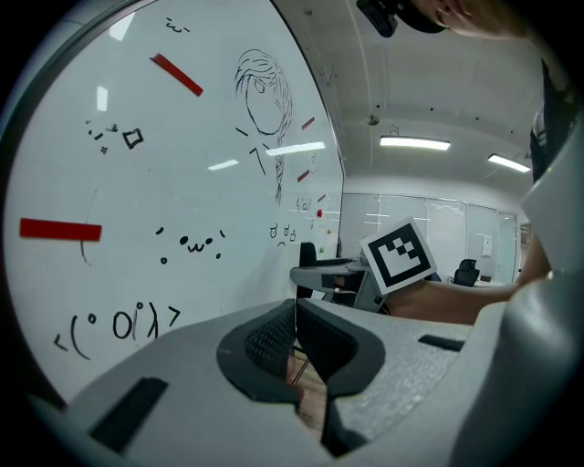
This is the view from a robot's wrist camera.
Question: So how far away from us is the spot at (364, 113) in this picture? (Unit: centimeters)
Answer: 167.2cm.

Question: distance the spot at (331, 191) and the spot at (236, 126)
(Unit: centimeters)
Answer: 58.3cm.

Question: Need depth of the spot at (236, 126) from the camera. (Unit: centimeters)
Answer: 13.6cm.

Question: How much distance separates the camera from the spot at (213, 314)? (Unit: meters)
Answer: 0.135m.

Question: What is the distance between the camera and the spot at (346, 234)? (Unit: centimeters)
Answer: 297.9cm.

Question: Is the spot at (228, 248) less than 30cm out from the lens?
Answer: Yes.

